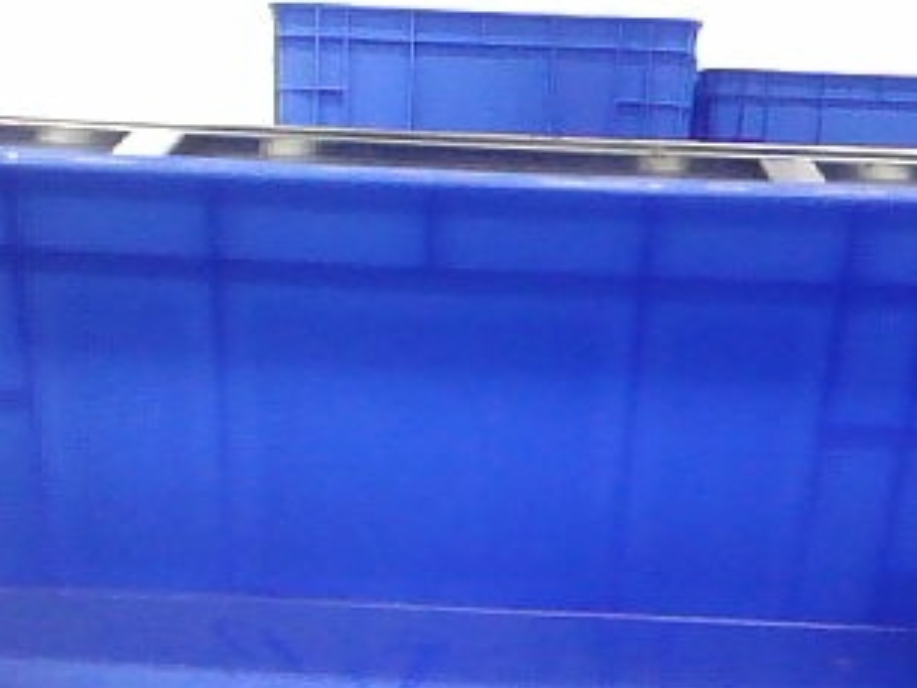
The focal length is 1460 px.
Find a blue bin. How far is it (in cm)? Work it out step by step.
Pixel: (406, 69)
Opposite edges: (278, 63), (695, 81)
Apparent size = sqrt((695 - 278)**2 + (81 - 63)**2) = 417 px
Physical size ~ 42.3 cm
Distance = focal length * physical size / apparent size = 1460 * 42.3 / 417 = 148.1 cm
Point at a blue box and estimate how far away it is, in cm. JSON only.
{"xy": [823, 108], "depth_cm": 180.5}
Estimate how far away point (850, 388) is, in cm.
48.9
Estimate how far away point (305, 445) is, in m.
0.50
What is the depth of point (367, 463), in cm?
50.4
